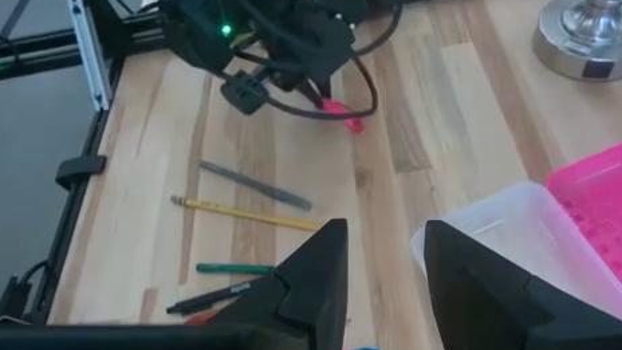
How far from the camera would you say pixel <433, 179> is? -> 44.7 centimeters
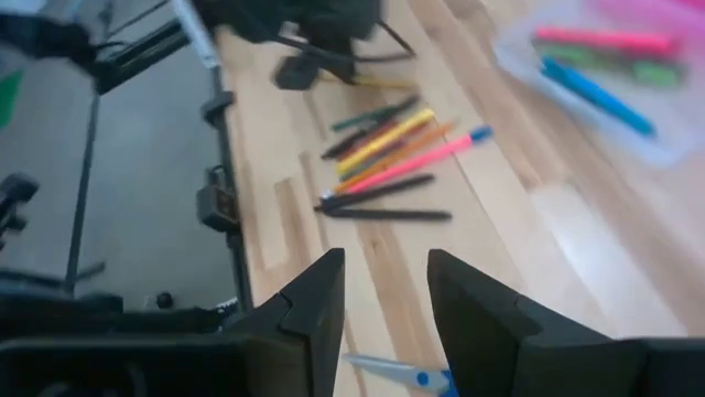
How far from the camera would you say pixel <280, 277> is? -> 41.1 centimeters
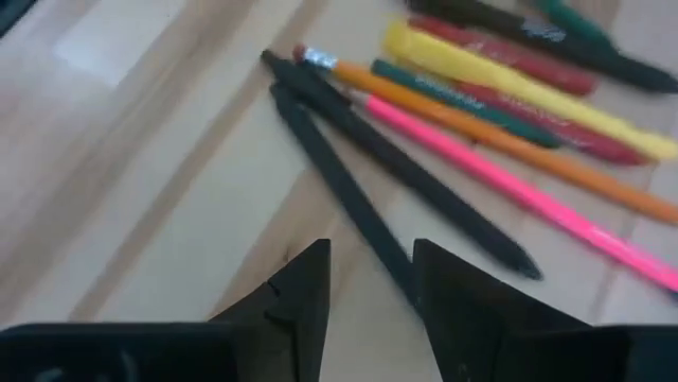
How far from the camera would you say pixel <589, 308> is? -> 13.8 centimeters
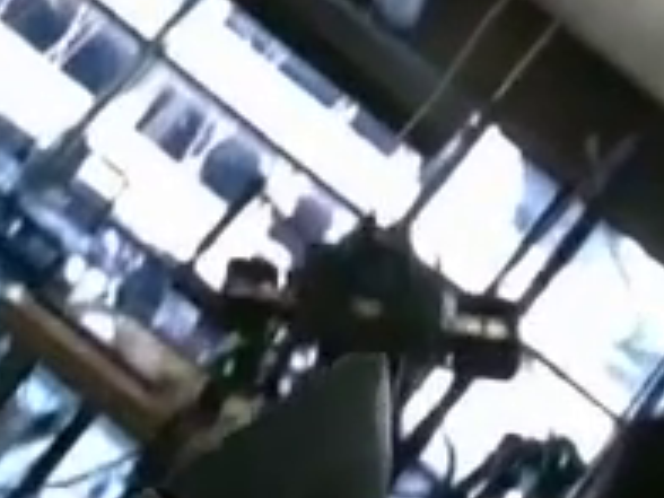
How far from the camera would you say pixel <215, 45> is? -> 452.2 centimeters
